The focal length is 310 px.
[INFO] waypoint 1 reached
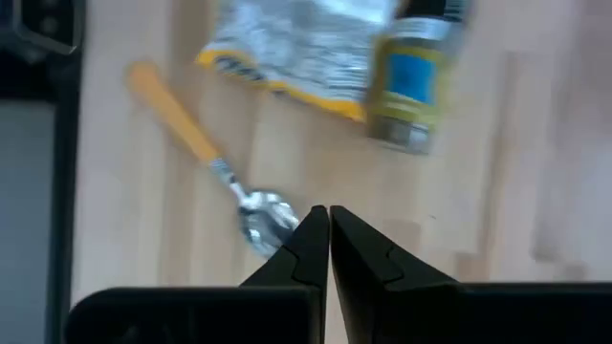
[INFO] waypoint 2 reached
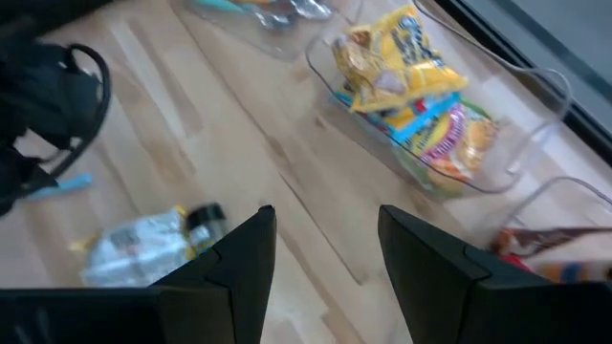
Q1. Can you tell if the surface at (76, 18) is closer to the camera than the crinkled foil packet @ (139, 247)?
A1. nope

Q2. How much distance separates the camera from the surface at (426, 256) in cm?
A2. 7.9

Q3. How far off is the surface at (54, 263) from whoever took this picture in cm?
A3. 37.5

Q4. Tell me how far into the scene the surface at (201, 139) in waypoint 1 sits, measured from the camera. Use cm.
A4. 23.4

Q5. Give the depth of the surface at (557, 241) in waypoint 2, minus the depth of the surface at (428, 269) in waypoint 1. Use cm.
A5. 22.4

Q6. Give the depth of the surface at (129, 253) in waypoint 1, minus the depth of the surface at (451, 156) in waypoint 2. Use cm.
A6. -11.5

